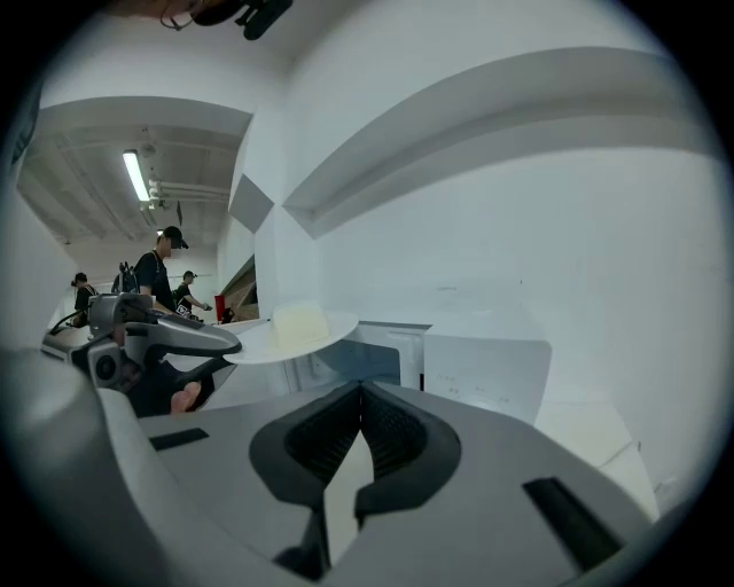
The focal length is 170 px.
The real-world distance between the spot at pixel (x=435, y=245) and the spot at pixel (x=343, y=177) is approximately 42.7 cm.
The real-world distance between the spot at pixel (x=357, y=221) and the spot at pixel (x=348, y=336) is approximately 48.5 cm.
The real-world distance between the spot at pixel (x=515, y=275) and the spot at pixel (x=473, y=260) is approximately 10.2 cm.
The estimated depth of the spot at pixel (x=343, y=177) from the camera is 56.8 cm.
